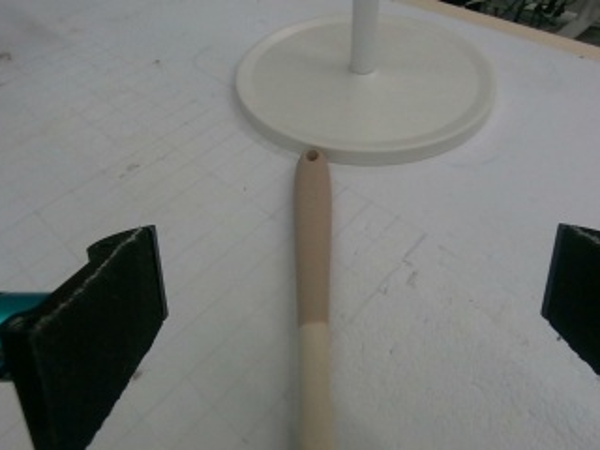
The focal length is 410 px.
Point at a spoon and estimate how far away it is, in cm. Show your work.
Location: (312, 254)
Opposite edges: (296, 300), (328, 299)
Size in the image = √((328 − 296)² + (300 − 299)²) = 32 px
Physical size ≈ 1.5 cm
Distance = focal length × physical size / size in the image = 410 × 1.5 / 32 = 19.2 cm
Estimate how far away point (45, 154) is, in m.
0.288
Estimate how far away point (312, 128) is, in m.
0.283
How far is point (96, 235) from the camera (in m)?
0.236
